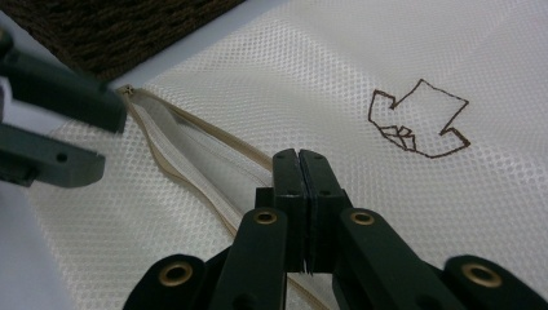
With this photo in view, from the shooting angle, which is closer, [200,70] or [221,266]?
[221,266]

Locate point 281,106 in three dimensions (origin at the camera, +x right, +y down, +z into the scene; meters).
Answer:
(0.005, -0.031, 0.181)

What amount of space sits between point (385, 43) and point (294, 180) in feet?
0.580

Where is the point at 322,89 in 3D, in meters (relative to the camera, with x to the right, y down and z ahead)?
(0.033, -0.044, 0.189)

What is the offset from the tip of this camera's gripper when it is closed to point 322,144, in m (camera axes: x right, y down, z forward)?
(0.019, -0.013, 0.050)

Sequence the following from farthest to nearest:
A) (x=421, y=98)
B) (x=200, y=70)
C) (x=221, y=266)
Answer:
1. (x=200, y=70)
2. (x=421, y=98)
3. (x=221, y=266)

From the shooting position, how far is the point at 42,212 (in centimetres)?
14.7

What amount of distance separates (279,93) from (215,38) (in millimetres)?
91

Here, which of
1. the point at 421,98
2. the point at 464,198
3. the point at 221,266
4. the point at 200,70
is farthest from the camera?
the point at 200,70

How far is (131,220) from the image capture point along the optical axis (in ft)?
0.479

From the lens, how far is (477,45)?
206mm

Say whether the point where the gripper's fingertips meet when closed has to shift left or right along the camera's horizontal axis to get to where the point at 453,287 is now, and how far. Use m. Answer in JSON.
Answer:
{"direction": "right", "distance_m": 0.026}

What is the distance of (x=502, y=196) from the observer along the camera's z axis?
0.451 feet

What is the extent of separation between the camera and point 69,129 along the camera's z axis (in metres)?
0.171

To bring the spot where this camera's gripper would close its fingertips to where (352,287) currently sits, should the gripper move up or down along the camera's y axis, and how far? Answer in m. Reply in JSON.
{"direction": "down", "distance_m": 0.025}

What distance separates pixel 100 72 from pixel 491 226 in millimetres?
257

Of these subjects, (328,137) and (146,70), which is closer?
(328,137)

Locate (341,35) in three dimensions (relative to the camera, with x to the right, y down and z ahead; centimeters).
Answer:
(5.4, -9.4, 22.1)

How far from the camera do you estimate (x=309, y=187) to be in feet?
0.278

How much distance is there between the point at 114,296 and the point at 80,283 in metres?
0.028

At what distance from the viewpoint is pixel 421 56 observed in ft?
0.664

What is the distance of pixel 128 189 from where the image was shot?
0.155 meters

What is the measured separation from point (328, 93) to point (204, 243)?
0.400ft

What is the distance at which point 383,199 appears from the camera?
0.141 metres

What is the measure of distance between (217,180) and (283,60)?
106 millimetres

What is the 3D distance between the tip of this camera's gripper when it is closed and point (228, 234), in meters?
0.042
